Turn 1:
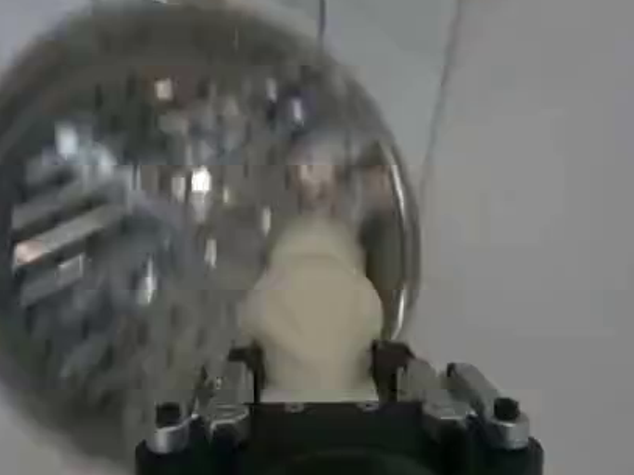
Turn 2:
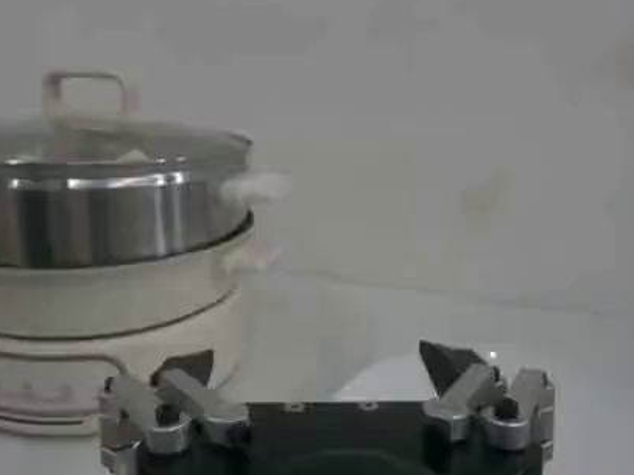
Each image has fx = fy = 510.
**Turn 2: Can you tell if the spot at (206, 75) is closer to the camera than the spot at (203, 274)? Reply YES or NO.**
NO

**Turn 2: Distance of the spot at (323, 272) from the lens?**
Somewhere near 74.2 cm.

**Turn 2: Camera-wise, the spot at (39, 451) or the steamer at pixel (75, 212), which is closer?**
That would be the steamer at pixel (75, 212).

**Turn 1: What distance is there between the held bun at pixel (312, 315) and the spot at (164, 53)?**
Roughly 24.9 cm.

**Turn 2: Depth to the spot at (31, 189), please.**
That's 31.7 cm.

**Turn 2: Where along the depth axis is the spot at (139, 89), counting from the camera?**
73.6 cm.

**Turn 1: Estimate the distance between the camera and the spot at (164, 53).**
35.8 cm or so.

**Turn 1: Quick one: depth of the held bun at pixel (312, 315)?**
Close to 20.4 cm.

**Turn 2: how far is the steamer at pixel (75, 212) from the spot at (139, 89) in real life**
It comes to 46.3 cm.

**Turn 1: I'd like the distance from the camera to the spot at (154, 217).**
I'd say 35.4 cm.

